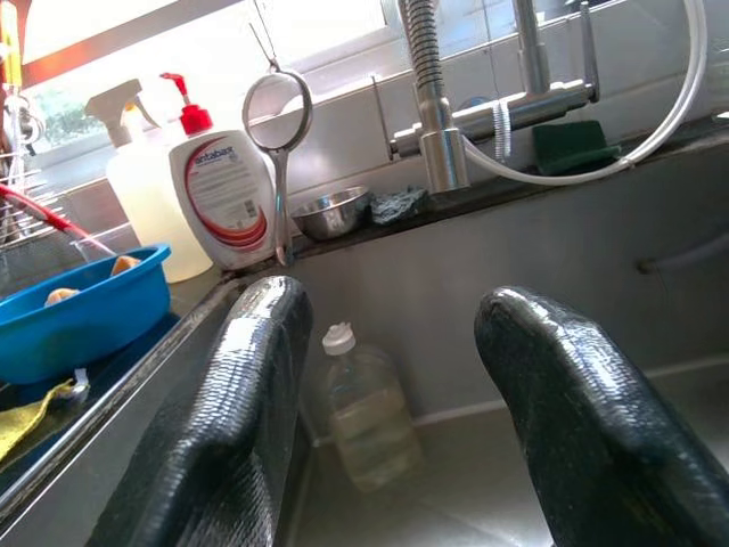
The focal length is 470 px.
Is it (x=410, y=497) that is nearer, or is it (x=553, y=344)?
(x=553, y=344)

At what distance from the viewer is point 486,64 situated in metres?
0.435

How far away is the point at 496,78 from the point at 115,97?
14.69 inches

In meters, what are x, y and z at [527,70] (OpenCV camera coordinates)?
(0.139, -0.170, 0.392)

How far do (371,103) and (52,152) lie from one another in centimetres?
35.9

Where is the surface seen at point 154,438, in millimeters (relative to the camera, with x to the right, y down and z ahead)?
(-27, 22, 57)

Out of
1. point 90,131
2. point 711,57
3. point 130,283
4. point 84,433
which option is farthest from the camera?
point 90,131

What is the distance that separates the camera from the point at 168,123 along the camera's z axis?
45.0cm

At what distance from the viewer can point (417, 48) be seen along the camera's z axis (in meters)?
0.243

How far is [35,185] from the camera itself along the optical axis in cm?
47.9

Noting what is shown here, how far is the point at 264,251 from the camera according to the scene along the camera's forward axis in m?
0.451

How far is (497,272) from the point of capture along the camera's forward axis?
44.2 centimetres

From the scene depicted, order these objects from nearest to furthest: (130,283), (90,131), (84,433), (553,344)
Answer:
(553,344)
(84,433)
(130,283)
(90,131)

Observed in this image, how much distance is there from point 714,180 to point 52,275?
70.3 cm

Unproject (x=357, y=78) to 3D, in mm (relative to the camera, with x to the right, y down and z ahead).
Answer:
(-12, -213, 512)

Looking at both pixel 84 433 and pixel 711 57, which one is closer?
pixel 84 433

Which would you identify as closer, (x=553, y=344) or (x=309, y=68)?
(x=553, y=344)

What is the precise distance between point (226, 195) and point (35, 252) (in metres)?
0.233

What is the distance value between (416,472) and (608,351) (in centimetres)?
43.1

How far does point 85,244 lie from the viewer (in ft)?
1.586

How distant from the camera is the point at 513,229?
1.401 ft

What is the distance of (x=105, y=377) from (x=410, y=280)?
272 mm

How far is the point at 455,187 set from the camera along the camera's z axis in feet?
0.793
